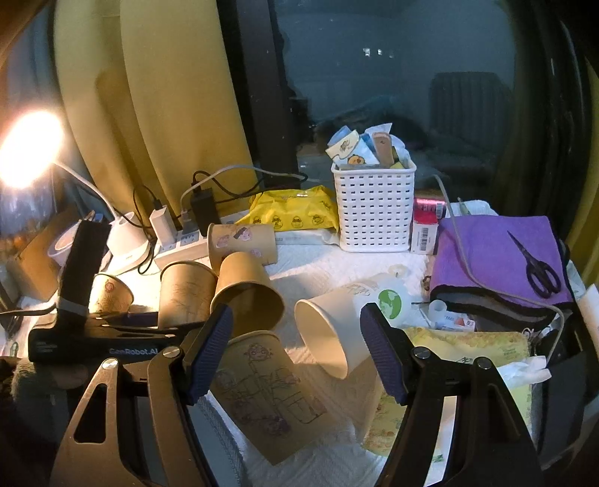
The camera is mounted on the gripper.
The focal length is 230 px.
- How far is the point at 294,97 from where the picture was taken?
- 33.1 centimeters.
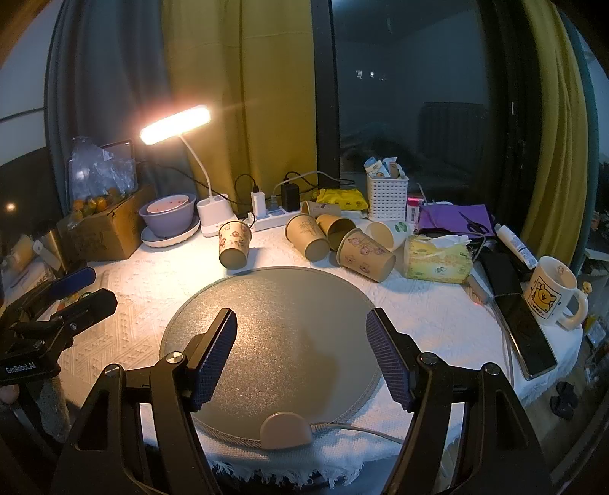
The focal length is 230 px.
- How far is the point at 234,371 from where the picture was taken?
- 24.9 centimeters.
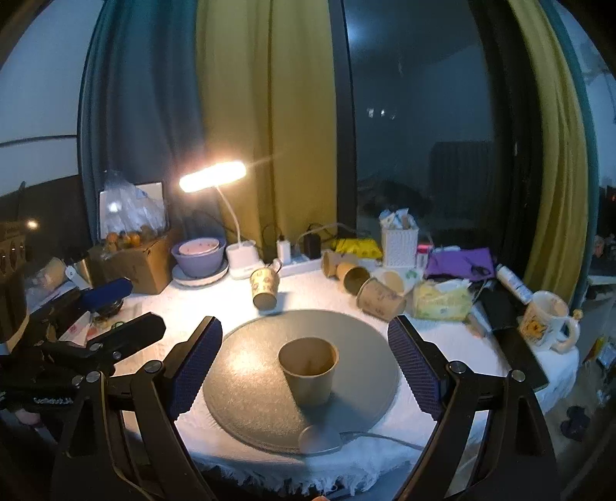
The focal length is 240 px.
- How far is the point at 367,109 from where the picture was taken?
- 64.5 centimeters.
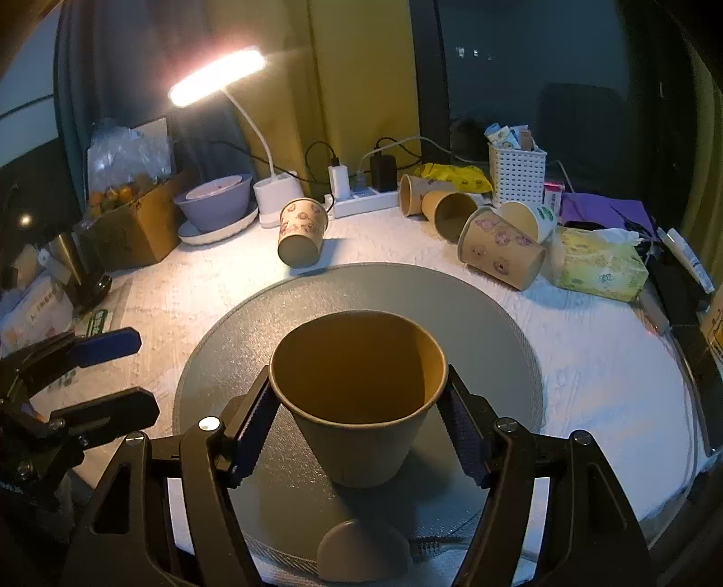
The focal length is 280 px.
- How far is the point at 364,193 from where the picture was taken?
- 49.4 centimeters.
